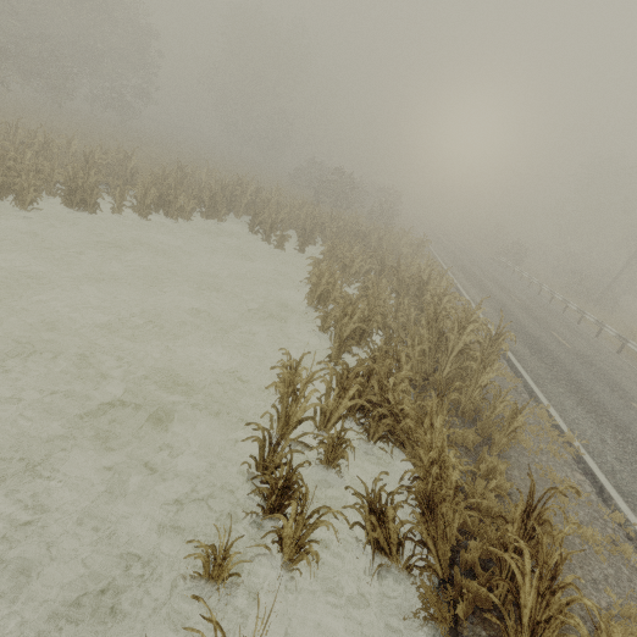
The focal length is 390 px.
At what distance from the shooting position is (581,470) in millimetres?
8062

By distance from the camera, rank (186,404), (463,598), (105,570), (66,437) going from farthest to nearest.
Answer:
(186,404) → (66,437) → (463,598) → (105,570)

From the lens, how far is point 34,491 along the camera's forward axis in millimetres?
4865

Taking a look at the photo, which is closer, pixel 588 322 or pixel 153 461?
pixel 153 461

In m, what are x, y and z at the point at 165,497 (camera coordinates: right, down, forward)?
(-2.07, 2.39, 5.39)

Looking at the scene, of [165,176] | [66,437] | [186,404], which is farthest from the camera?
[165,176]

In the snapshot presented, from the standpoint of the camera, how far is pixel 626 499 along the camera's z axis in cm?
740

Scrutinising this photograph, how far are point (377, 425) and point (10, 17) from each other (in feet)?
106

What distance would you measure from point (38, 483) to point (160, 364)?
3.17 meters

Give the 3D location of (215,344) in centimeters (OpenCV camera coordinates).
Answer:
(-245, 59, 926)

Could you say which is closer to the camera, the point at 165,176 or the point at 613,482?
the point at 613,482

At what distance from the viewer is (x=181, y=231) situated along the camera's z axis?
1577 centimetres

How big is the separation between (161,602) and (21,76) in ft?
105

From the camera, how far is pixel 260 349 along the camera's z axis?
9.77 metres

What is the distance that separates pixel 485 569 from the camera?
5.18 metres

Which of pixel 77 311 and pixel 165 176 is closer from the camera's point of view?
pixel 77 311

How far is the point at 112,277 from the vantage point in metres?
10.6

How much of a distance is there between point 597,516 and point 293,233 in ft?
58.0

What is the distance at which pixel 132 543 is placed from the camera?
15.5ft

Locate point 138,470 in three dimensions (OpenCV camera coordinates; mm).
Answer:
(-2546, 2125, 5612)
